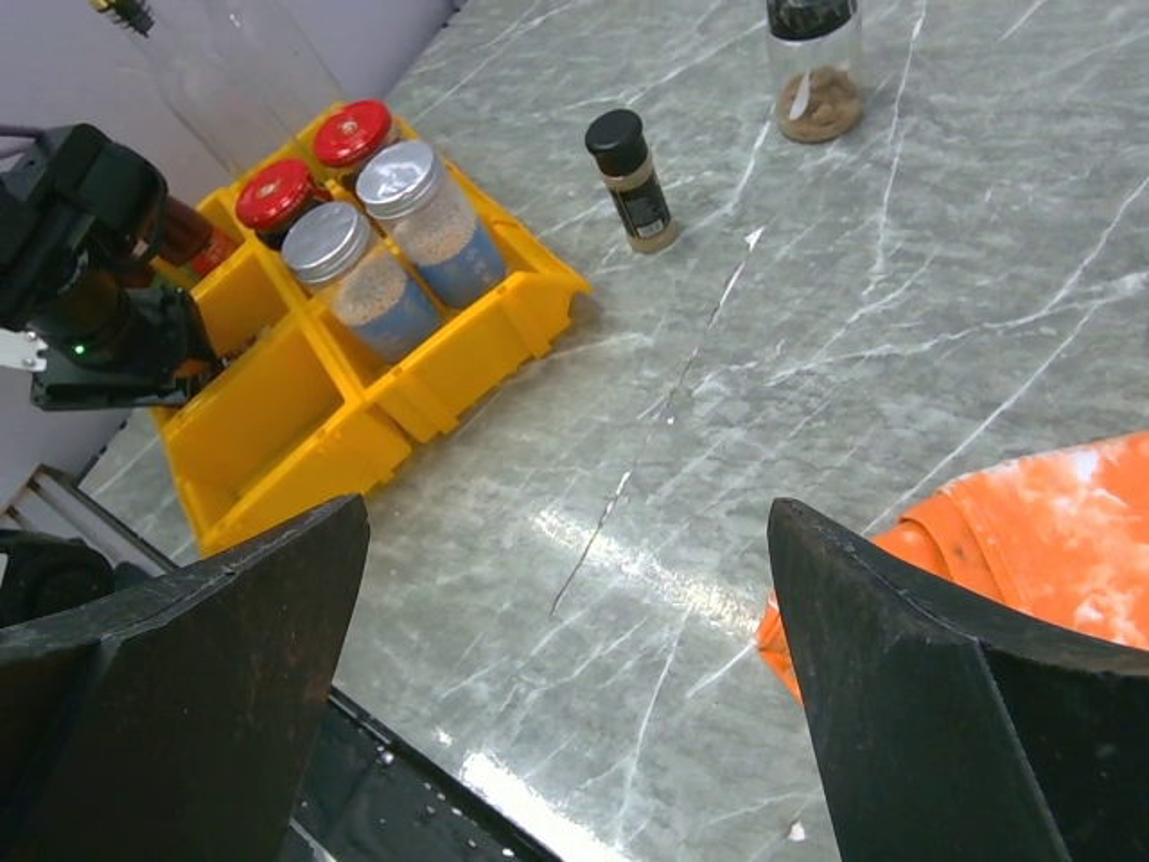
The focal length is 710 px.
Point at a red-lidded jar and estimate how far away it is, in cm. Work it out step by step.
Location: (280, 193)
Opposite edges: (250, 228), (310, 170)
Span in pixels = √((310 - 250)² + (228 - 170)²) = 83 px
Actual span ≈ 6.1 cm
Distance = focal length · actual span / span in pixels = 710 · 6.1 / 83 = 52.2 cm
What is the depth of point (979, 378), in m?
0.415
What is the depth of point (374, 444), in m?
0.490
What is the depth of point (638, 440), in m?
0.473
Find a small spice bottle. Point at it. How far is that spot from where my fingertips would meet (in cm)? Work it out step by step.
Where the fingertips would meet: pixel (562, 515), depth ≈ 14.9 cm
Small spice bottle: pixel (616, 142), depth ≈ 46.8 cm
Ahead = object depth - fingertip depth = 46.8 - 14.9 = 31.9 cm
Right of the fingertips ≈ 2.4 cm
Down from the fingertips ≈ -20.8 cm
Straight-line distance = √(ahead² + right² + down²) = √(31.9² + 2.4² + (-20.8)²) = 38.2 cm
